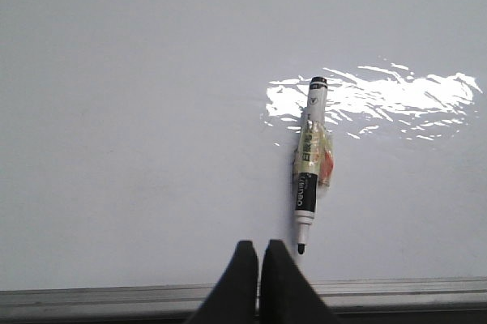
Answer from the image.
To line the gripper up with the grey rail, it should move 107 millimeters to the right and 125 millimeters down.
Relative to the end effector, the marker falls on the right.
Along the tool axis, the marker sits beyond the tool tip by 177 millimeters.
